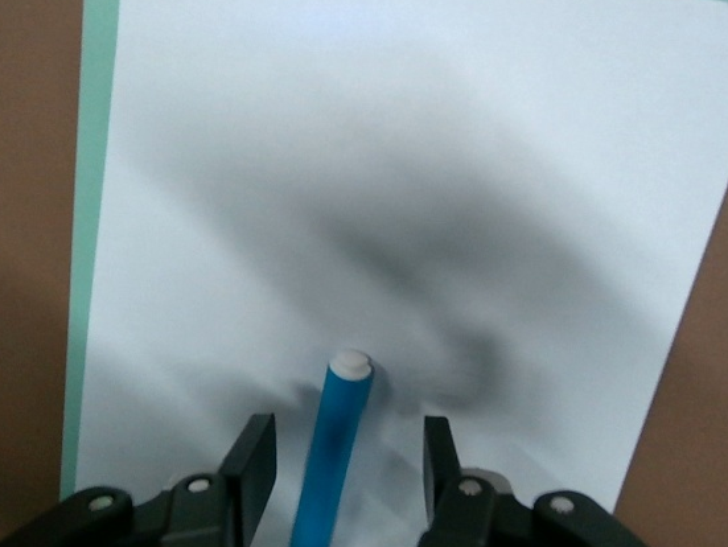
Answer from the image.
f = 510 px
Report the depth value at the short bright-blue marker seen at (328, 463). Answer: 0.190 metres.
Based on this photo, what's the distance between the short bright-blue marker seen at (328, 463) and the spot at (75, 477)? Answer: 0.114 metres.
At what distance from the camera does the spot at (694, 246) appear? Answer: 0.165 metres.
